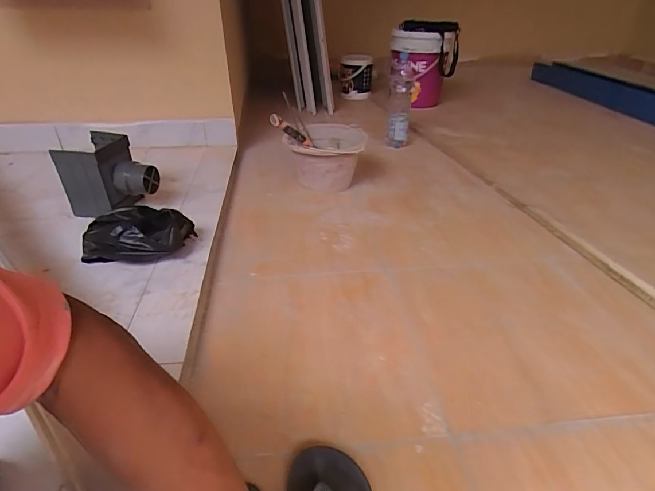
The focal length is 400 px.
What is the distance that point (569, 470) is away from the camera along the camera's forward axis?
530mm

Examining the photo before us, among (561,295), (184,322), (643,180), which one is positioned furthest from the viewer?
(643,180)

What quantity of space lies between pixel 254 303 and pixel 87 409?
555 mm

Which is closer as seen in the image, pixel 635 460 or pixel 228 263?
pixel 635 460

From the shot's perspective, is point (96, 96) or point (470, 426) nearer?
point (470, 426)

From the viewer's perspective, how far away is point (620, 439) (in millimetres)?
560

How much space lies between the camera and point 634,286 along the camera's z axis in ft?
2.679

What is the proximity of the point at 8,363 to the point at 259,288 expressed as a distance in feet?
2.031

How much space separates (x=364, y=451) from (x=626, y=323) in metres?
0.561

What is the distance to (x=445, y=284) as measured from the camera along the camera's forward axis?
836 mm

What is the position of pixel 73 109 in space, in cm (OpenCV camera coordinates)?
(-85.2, -45.6, 133.4)

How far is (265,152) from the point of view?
1400mm

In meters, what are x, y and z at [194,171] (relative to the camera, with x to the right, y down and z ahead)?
(-0.398, -0.222, 1.189)

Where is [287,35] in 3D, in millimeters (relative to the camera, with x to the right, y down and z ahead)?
(-189, -997, 1889)

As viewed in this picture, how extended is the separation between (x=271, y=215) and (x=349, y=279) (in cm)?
33.5

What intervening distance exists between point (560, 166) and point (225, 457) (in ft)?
4.382

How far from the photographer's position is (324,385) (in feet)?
2.122

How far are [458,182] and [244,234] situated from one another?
65.8cm

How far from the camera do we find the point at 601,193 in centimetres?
112.4

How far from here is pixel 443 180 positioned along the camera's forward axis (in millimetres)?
1235

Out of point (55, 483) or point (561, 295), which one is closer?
point (55, 483)

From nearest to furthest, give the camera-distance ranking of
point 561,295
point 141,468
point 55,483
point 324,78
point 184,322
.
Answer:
point 141,468
point 55,483
point 184,322
point 561,295
point 324,78

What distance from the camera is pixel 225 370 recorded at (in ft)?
2.233
